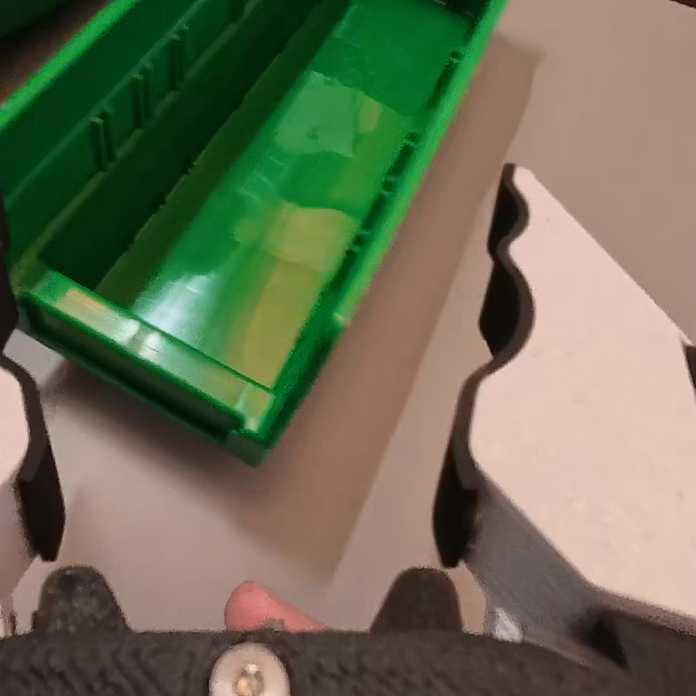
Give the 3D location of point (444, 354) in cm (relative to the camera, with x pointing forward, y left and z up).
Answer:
(27.6, -3.4, 0.1)

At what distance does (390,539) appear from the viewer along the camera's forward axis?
24.4 centimetres

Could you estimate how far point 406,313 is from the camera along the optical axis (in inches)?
11.01

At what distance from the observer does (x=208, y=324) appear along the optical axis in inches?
10.06

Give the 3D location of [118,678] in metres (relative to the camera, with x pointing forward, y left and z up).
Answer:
(0.054, 0.018, -0.024)

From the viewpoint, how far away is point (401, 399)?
26.4cm

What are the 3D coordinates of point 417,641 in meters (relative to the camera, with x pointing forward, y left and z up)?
(0.059, -0.004, -0.022)

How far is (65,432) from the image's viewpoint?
0.754 feet

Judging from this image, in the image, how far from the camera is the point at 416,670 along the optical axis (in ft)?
0.19

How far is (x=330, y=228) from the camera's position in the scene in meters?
0.29

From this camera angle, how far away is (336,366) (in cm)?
26.3

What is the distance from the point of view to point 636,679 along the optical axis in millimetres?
64
